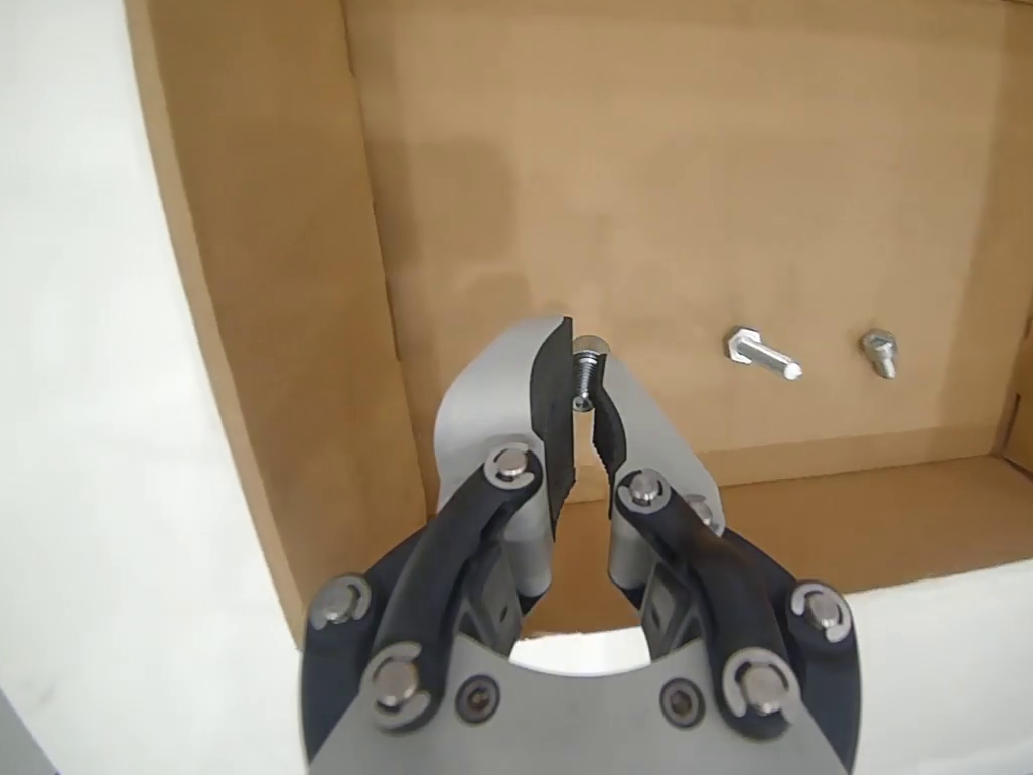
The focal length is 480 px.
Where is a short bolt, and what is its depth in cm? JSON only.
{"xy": [879, 351], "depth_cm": 20.2}
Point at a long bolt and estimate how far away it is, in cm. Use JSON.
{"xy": [764, 355], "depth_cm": 18.8}
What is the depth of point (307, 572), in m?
0.136
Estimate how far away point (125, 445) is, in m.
0.186
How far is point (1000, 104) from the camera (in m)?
0.185
